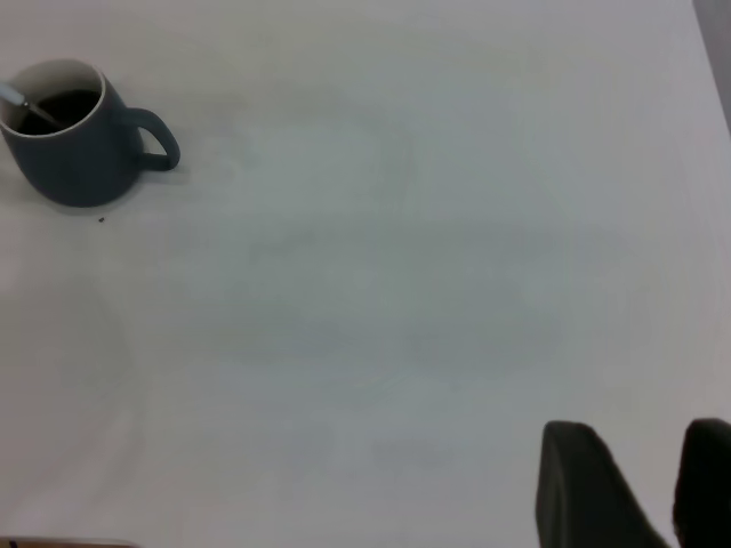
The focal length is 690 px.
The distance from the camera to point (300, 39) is 63.4 centimeters.
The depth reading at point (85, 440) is 45.8 centimeters.
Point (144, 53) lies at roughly 62.3 centimeters from the camera.
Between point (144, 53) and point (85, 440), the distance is 34.8 centimeters.
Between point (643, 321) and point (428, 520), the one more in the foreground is point (428, 520).
